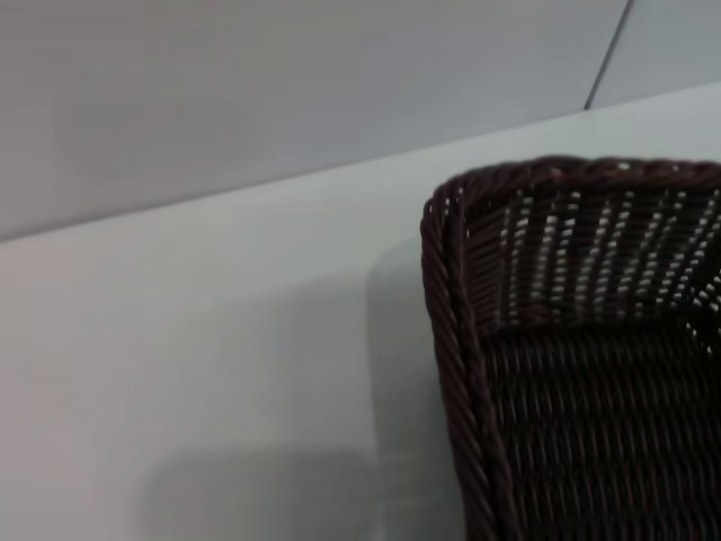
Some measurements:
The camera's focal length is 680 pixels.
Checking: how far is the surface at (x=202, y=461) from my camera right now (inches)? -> 14.7 in
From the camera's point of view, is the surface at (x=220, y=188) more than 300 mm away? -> yes
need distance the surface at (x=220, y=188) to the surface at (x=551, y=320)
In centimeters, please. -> 23.4 cm
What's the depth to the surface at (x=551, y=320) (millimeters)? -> 423 mm
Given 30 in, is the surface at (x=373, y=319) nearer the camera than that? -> yes
